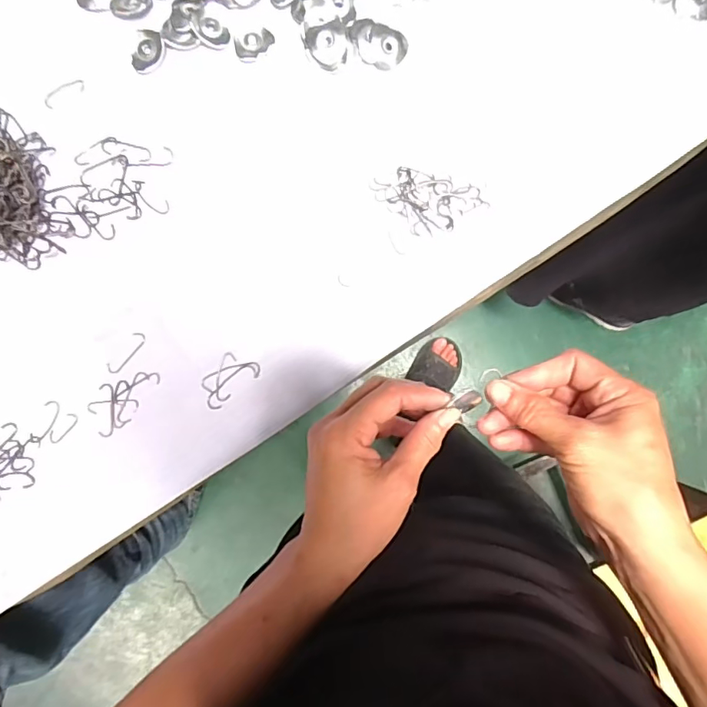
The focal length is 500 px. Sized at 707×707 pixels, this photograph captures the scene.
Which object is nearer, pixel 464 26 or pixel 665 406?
pixel 464 26

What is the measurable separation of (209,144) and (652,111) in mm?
401

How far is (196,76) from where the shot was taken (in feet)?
1.459

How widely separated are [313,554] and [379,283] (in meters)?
0.245

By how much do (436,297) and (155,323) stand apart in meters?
0.242

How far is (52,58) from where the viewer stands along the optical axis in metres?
0.447

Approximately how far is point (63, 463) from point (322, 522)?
266 mm

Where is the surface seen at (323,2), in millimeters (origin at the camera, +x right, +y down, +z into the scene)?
(-26, -302, 434)

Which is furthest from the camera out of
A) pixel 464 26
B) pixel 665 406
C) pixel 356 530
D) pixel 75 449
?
pixel 665 406

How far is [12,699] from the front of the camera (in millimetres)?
1053

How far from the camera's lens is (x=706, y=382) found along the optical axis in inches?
50.14

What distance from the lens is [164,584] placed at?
3.959 feet

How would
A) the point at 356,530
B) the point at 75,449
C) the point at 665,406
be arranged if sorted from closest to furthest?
the point at 356,530 → the point at 75,449 → the point at 665,406

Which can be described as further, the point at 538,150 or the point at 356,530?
the point at 538,150

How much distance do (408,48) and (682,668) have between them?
1.609 ft

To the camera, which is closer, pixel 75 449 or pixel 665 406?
pixel 75 449

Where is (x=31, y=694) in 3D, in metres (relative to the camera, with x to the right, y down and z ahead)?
(-0.691, 0.730, 1.078)

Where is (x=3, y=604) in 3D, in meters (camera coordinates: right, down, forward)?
(-0.281, 0.202, 0.404)

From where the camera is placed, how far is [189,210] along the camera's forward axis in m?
0.437

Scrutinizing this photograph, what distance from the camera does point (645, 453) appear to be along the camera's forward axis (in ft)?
0.801

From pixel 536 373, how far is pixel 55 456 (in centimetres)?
38.0

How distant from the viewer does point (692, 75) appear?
1.501ft

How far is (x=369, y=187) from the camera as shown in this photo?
440 mm
